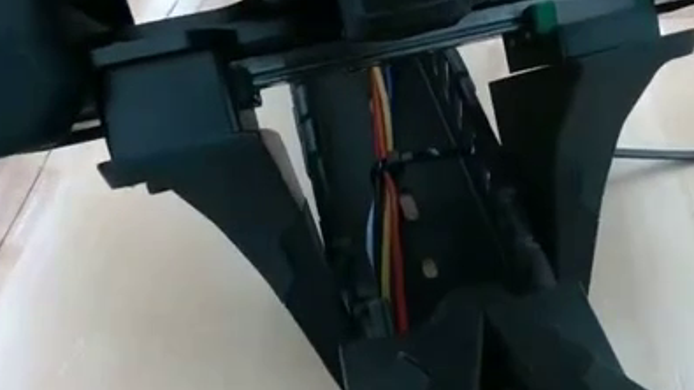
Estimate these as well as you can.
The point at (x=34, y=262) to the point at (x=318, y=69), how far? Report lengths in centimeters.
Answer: ~12.6 centimeters.
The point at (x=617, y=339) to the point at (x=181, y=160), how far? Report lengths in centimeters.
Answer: ~11.0 centimeters.
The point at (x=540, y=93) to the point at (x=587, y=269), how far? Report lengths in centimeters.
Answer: ~4.2 centimeters.
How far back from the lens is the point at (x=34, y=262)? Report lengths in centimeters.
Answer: ~19.1 centimeters.
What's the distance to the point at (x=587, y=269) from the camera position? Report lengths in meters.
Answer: ~0.124 meters.
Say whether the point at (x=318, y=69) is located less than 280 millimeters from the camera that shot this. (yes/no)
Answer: Yes.
